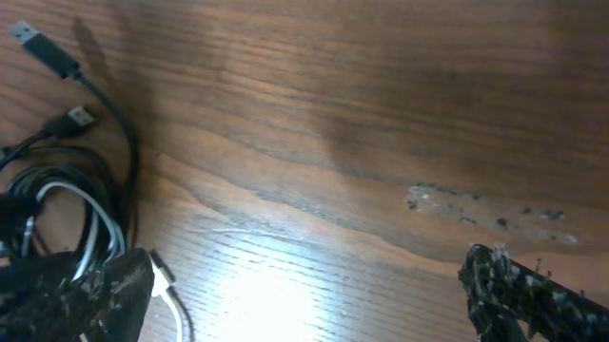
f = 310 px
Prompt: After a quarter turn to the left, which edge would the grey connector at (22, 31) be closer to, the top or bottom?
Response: bottom

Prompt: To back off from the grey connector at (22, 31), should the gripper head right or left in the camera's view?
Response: right

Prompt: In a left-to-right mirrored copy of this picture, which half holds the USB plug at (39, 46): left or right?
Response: right

